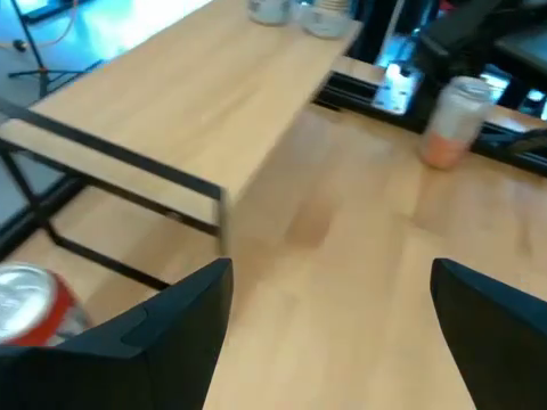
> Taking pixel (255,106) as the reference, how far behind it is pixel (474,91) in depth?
About 11.4 cm further away.
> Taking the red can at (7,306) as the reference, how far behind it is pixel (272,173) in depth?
About 27.0 cm further away.
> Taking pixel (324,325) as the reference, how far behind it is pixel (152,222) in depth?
About 6.4 cm further away.
